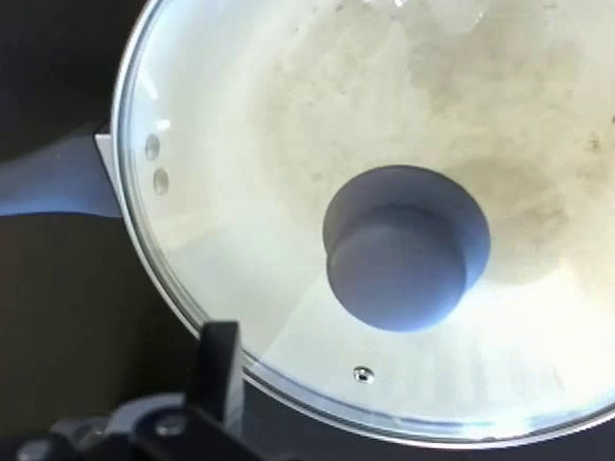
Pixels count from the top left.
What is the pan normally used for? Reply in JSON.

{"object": "pan", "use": "cooking food"}

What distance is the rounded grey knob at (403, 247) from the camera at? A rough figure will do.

About 11 inches

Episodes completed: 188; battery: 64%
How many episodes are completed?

188 episodes have been completed.

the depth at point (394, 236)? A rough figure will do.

About 11 inches

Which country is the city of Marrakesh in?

Morocco

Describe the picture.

A light-coloured pan covered by a clear glass lid with a rounded grey knob sits on a dark surface, with part of a black gripper at the lower left.

